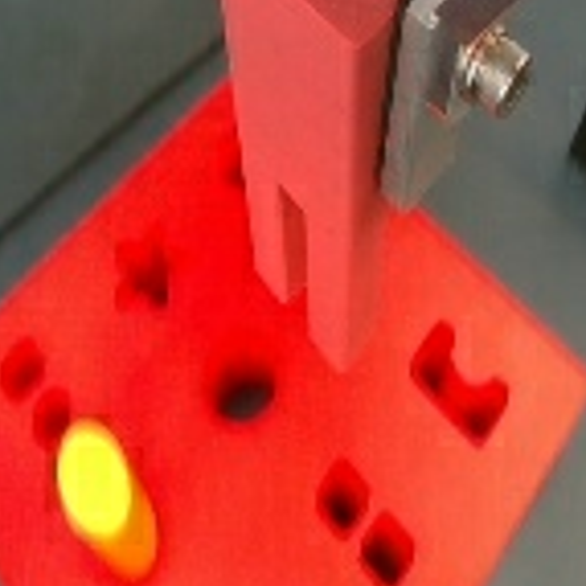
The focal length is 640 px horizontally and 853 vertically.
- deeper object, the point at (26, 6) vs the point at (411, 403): The point at (26, 6).
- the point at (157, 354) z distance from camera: 31 cm.
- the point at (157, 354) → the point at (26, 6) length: 19 cm.
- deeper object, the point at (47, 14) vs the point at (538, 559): The point at (47, 14).
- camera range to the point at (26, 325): 32 cm.
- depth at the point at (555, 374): 30 cm.
